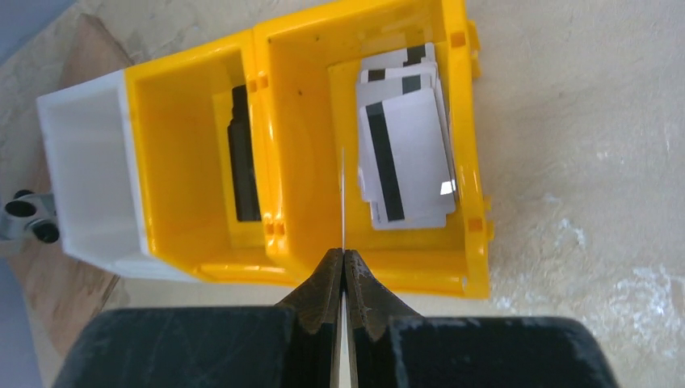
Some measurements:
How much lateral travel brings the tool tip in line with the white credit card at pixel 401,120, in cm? Looks like 3.7 cm to the right.
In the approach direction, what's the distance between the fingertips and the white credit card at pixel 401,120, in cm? Still 11.5 cm.
